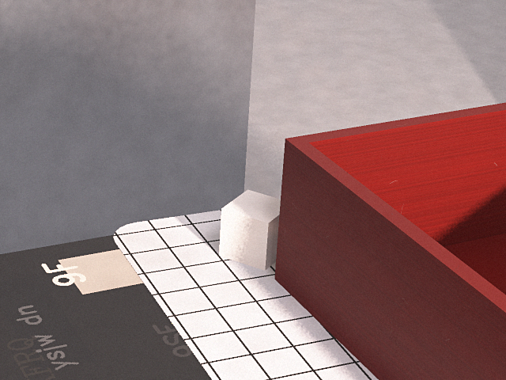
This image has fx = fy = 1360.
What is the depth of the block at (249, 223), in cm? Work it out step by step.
Actual size ≈ 3.8 cm
Opposite edges: (246, 264), (252, 190)
Size in the image = sqrt((252 - 246)^2 + (264 - 190)^2) = 74 px
Depth = focal length * actual size / size in the image = 1360 * 3.8 / 74 = 69.8 cm
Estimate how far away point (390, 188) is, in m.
0.664
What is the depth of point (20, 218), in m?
2.367
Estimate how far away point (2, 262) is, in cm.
66.3
